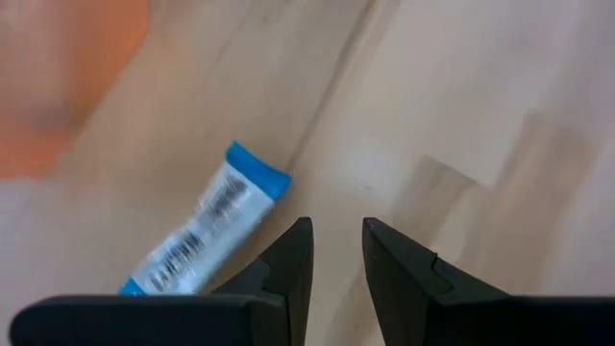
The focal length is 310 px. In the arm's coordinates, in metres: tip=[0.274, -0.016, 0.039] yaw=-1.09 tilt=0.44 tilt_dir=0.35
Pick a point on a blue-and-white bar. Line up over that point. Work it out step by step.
Blue-and-white bar: at (205, 235)
Going straight down, the gripper lands at: (325, 221)
Offset right in the picture: about -0.057 m
Offset up in the picture: about -0.006 m
Picture right, in the arm's axes = (cos(yaw), sin(yaw)) = (cos(-1.09), sin(-1.09)) = (0.462, -0.887)
Picture up, in the arm's axes = (-sin(yaw), cos(yaw)) = (0.887, 0.462)
Move = offset right * picture right + offset up * picture up = -0.057 * (0.462, -0.887) + (-0.006) * (0.887, 0.462) = (-0.032, 0.048) m
New position = tip + move = (0.274, -0.016) + (-0.032, 0.048) = (0.242, 0.032) m
Distance to move = sqrt((-0.032)^2 + 0.048^2) = 0.058 m
Lined up already (within 0.02 m)? 0.058 >= 0.02, so no
